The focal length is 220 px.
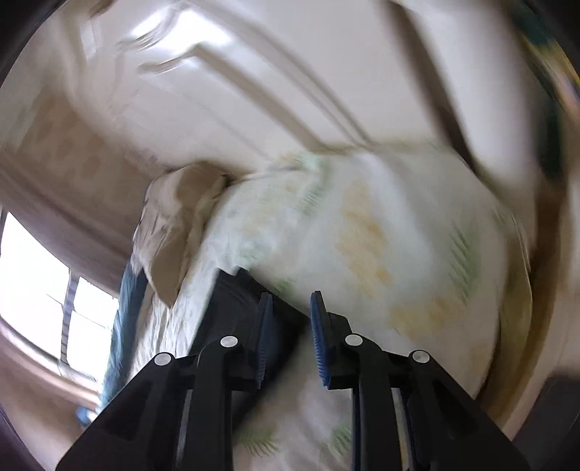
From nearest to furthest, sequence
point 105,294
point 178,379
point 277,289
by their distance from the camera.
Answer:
point 178,379
point 277,289
point 105,294

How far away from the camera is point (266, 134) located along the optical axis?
0.28 m

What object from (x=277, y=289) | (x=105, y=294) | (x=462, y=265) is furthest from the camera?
(x=105, y=294)

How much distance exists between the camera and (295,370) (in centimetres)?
14.8

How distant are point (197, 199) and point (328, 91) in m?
0.40

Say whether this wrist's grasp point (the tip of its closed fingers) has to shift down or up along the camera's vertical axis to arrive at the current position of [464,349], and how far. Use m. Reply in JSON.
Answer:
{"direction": "down", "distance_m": 0.019}

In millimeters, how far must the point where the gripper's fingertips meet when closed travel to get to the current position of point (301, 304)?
45

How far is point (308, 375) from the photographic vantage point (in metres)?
0.14

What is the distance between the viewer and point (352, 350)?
0.07 meters

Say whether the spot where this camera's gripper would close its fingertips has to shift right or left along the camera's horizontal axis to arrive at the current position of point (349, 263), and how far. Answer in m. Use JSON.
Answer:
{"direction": "right", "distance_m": 0.039}

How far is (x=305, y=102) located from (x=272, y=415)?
292 mm

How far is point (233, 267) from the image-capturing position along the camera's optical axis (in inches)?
11.28

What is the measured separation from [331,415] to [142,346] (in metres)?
0.82

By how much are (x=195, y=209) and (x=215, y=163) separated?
119 millimetres

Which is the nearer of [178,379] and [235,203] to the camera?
[178,379]

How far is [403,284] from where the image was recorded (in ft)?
0.41

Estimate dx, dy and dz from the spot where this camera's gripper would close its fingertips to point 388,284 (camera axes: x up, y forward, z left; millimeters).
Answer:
(10, 3, -60)

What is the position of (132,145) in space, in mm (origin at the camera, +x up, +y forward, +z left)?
(423, 709, 690)

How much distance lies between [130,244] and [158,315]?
3.603 feet

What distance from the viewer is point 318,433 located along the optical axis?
109 millimetres

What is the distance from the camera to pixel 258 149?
335 mm

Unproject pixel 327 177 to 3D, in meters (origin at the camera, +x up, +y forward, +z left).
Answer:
(0.066, 0.214, -0.034)

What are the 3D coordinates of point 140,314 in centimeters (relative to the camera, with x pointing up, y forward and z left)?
(-27.9, 70.3, 60.7)

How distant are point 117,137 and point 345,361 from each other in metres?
1.09

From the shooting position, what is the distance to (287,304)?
177 mm

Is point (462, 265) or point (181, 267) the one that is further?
point (181, 267)
